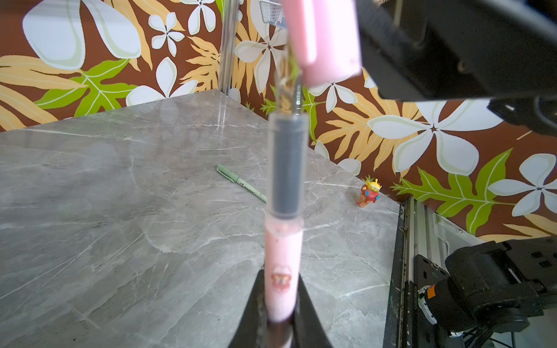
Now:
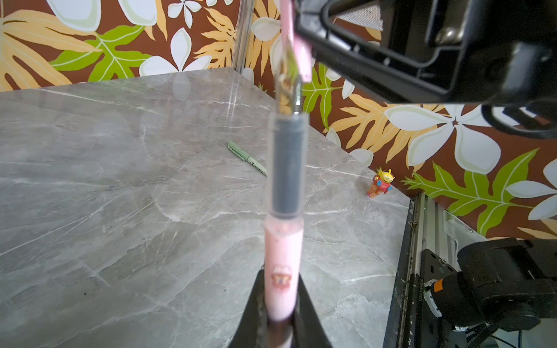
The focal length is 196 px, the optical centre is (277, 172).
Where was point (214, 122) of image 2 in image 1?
[203, 146]
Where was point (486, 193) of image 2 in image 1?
[470, 194]
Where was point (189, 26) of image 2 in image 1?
[173, 55]
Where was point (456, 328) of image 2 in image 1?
[452, 334]
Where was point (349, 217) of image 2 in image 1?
[341, 229]
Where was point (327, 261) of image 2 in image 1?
[320, 277]
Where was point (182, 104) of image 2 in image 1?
[170, 131]
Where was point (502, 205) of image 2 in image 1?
[487, 204]
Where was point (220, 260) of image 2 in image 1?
[213, 288]
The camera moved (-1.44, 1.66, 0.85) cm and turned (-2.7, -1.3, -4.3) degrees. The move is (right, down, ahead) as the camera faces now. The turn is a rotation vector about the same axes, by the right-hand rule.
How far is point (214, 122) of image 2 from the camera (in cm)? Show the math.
In image 1: (203, 146)
Lens distortion: small
With the camera's turn undone = (203, 146) rotated by (2.7, 1.3, 4.3) degrees = (210, 131)
Shift in y = 131 - 122 = 9 px, too small to triangulate
Depth by eye ≈ 47.0 cm
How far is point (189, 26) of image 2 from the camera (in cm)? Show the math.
In image 1: (173, 55)
Lens distortion: small, but non-square pixels can throw off triangulation
Depth by eye ≈ 52.8 cm
